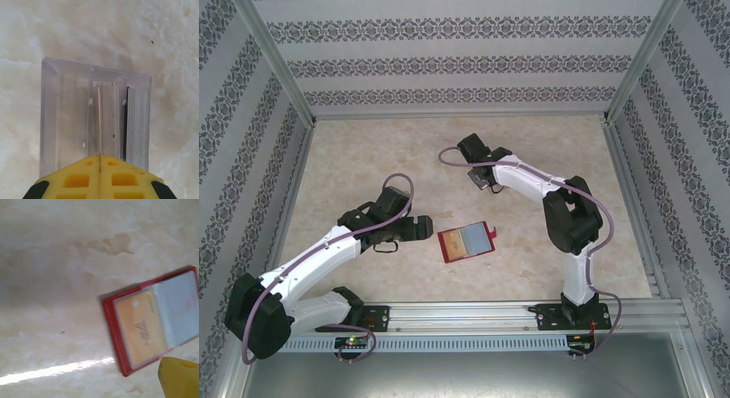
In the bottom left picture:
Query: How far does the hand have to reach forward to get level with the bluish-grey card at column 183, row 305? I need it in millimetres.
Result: About 140 millimetres
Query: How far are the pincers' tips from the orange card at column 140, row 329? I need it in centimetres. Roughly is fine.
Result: About 14 centimetres
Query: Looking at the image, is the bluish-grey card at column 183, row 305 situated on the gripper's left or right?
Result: Right
